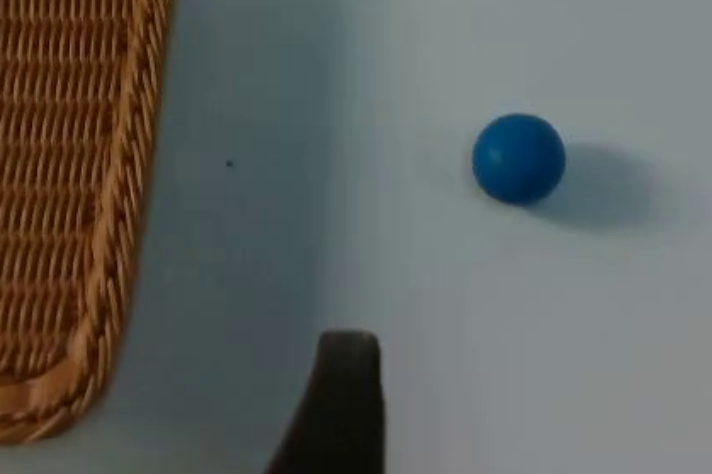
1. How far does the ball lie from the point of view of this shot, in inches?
19 inches
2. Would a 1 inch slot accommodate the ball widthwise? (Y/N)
N
